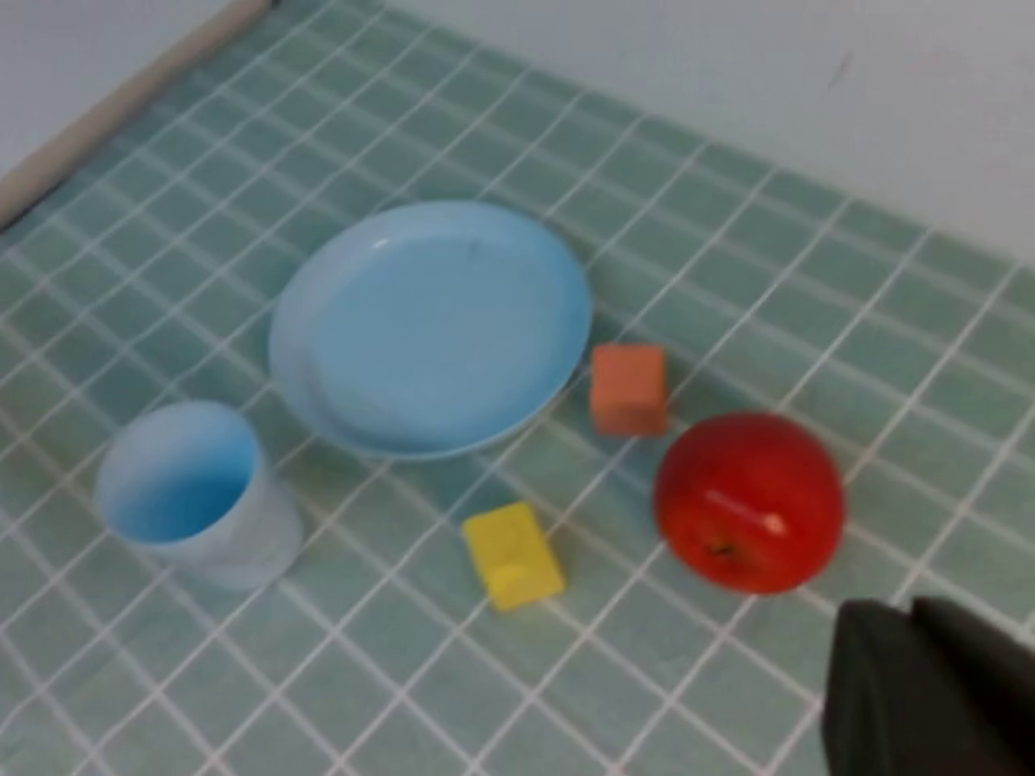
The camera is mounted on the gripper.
The cup near (196, 495) measures 10 cm across.
Out of the plate near (429, 322) and the cup near (196, 495), the one further from the camera is the plate.
